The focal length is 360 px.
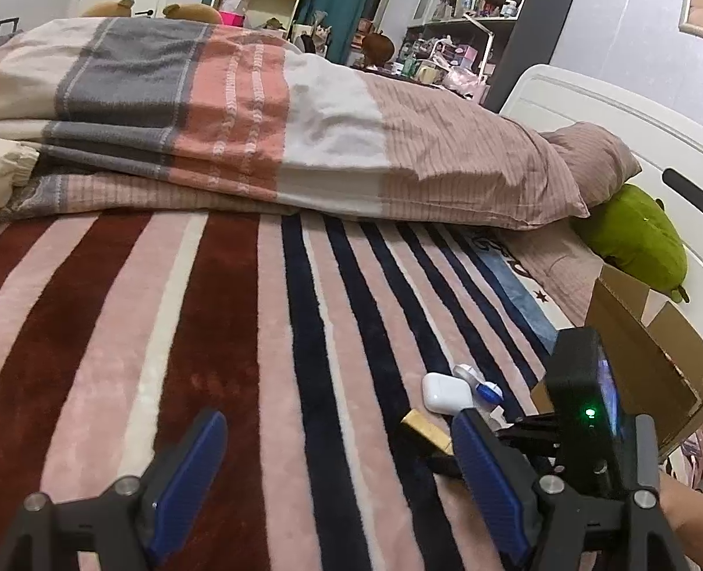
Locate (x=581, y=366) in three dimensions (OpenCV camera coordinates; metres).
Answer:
(0.120, 0.039, 0.154)

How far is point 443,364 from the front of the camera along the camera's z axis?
365 millimetres

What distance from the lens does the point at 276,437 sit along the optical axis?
23.3 centimetres

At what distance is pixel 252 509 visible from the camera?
0.600ft

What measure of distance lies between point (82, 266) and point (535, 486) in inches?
15.93

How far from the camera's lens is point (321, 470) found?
224mm

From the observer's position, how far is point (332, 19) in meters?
2.169

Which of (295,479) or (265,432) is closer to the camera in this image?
(295,479)

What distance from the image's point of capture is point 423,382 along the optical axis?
0.325 meters

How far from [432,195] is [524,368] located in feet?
1.029

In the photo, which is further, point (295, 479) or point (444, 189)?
point (444, 189)

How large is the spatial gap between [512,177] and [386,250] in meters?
0.296

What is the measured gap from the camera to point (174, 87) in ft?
1.351

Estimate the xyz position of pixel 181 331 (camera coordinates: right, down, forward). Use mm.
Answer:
(-146, 38, 282)

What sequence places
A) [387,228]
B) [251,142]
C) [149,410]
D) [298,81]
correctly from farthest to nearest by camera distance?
[387,228] > [298,81] > [251,142] > [149,410]

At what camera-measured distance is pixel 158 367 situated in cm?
24.4

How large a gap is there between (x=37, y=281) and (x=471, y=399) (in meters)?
0.448
